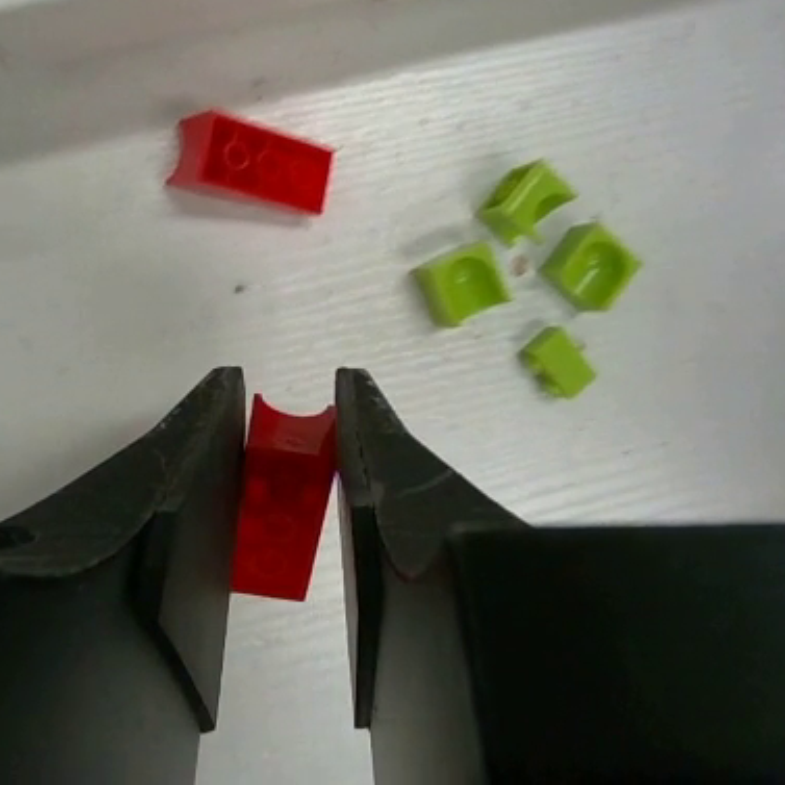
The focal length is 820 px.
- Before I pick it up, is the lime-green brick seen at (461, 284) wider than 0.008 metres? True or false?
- True
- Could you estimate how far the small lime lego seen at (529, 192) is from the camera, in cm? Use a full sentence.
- From the viewpoint of this photo, the small lime lego seen at (529, 192) is 19 centimetres away.
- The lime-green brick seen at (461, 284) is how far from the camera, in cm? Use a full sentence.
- The estimated depth of the lime-green brick seen at (461, 284) from the camera is 19 centimetres.
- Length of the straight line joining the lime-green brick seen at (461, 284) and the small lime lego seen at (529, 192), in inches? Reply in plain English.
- Straight-line distance, the lime-green brick seen at (461, 284) to the small lime lego seen at (529, 192): 1 inch.
